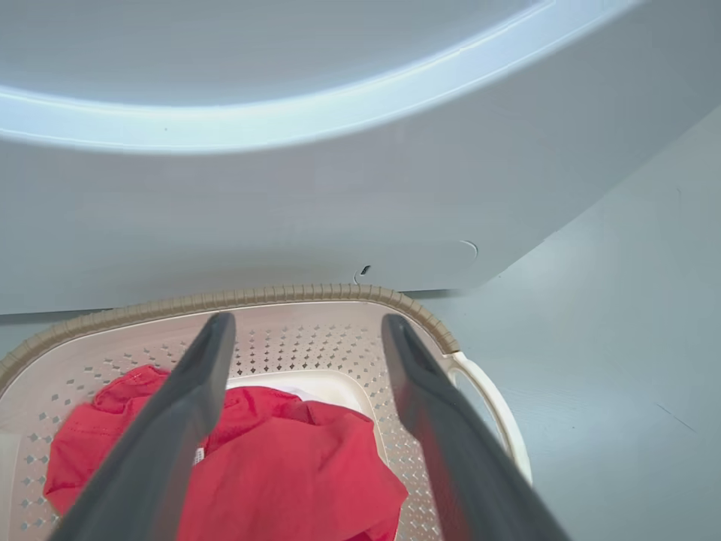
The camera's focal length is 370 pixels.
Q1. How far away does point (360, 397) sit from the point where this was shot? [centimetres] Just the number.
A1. 28.6

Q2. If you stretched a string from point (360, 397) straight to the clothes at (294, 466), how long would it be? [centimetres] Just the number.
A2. 9.0

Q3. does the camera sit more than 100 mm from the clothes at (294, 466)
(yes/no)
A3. yes

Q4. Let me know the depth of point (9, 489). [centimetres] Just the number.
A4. 17.4

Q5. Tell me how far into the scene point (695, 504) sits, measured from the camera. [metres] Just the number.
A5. 0.392

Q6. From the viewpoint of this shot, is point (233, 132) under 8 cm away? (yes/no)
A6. no

